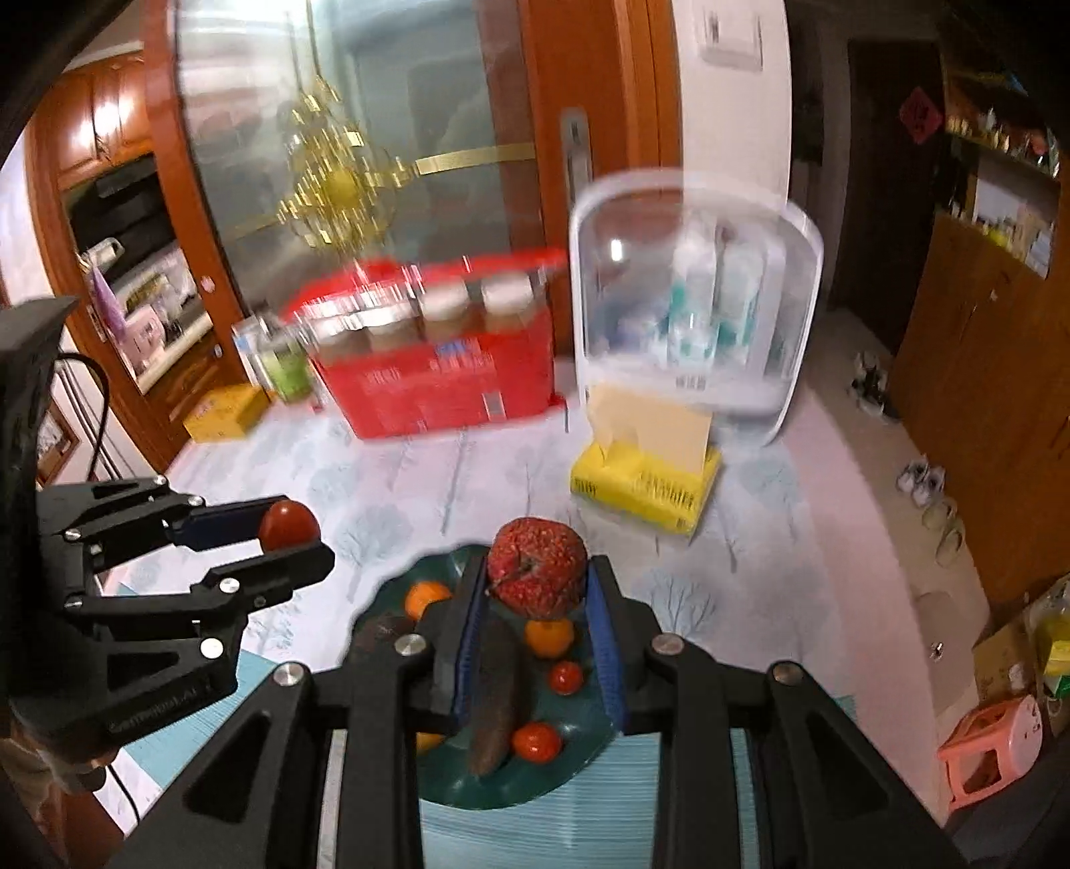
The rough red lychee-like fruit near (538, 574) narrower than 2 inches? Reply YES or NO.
YES.
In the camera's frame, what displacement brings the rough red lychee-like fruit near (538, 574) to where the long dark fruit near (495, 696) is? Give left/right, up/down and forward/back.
Left by 1.2 inches, down by 5.7 inches, forward by 6.4 inches.
